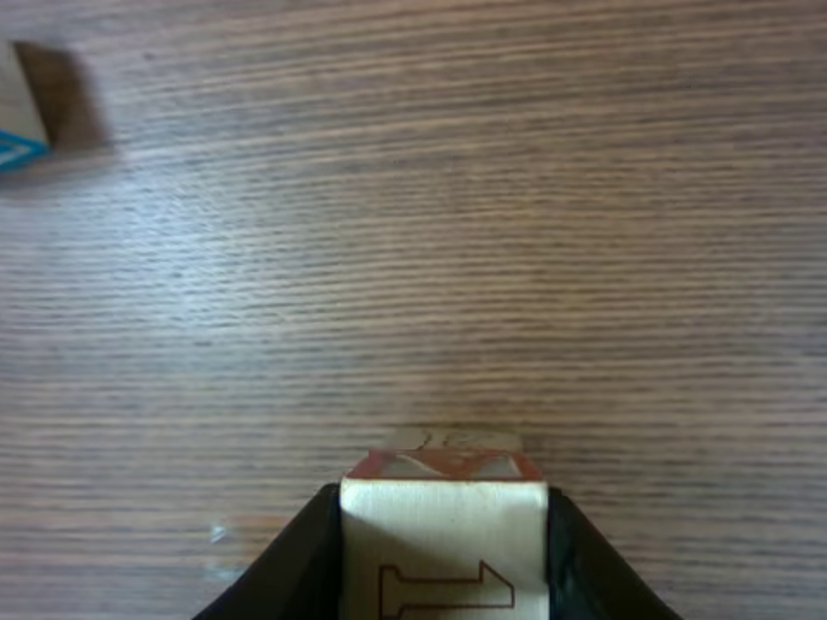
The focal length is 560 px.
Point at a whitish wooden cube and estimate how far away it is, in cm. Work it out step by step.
Pixel: (441, 505)
Endpoints: (343, 524), (545, 524)
Size in pixels = 545 - 343 = 202 px
Physical size ≈ 2.9 cm
Depth = focal length × physical size / size in pixels = 560 × 2.9 / 202 = 8.0 cm
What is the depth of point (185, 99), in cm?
14.2
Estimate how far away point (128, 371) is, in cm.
14.7
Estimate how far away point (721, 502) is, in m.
0.133
